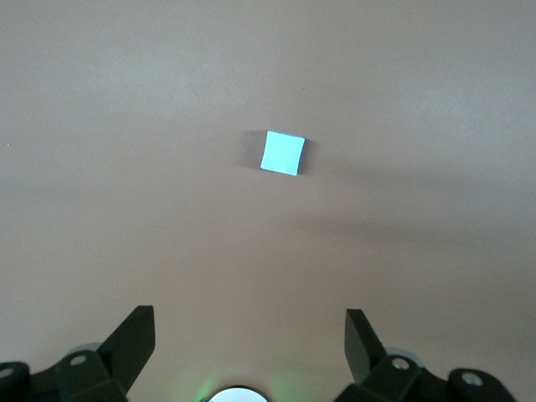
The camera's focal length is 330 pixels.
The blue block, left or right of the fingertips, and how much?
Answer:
3.0 centimetres right
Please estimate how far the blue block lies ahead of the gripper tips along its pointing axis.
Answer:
35.3 centimetres
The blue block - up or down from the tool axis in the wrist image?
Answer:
Up
